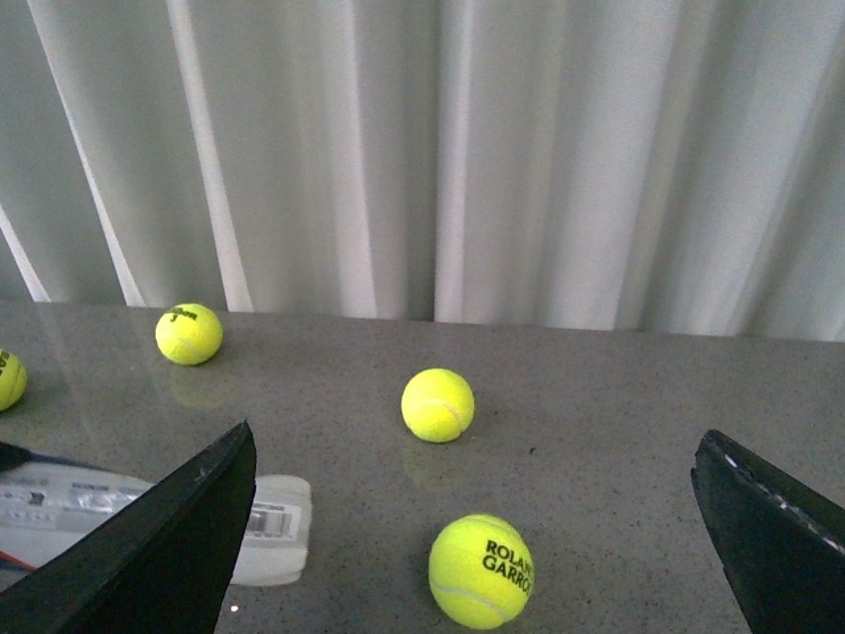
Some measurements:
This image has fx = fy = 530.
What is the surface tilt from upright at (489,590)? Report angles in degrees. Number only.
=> 32
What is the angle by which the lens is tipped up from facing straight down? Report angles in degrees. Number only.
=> 61
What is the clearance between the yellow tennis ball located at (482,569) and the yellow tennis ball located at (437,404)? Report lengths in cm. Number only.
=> 12.6
